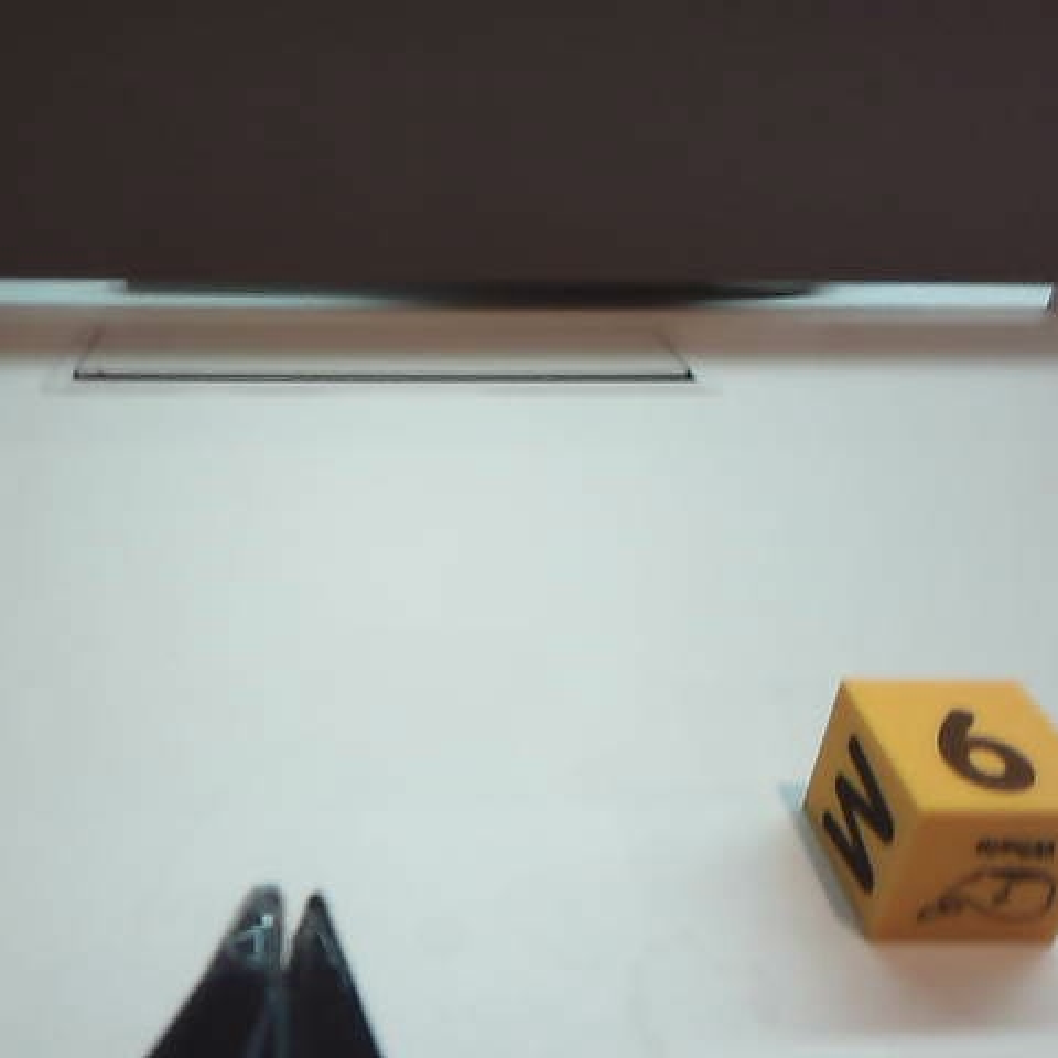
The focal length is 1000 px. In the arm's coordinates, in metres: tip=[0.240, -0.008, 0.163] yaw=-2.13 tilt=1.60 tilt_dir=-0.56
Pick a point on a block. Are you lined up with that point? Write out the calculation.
Block: at (940, 794)
Spot straight below the gripper: below the picture
Error right in the picture: about 0.145 m
Error up in the picture: about 0.127 m
Picture right, in the arm's axes = (cos(yaw), sin(yaw)) = (cos(-2.13), sin(-2.13)) = (-0.531, -0.848)
Picture up, in the arm's axes = (-sin(yaw), cos(yaw)) = (0.848, -0.531)
Move = error right * picture right + error up * picture up = 0.145 * (-0.531, -0.848) + 0.127 * (0.848, -0.531) = (0.031, -0.190) m
New position = tip + move = (0.240, -0.008) + (0.031, -0.190) = (0.271, -0.198) m
Distance to move = sqrt(0.031^2 + (-0.190)^2) = 0.193 m
Lined up (within 0.02 m)? 0.193 >= 0.02, so no
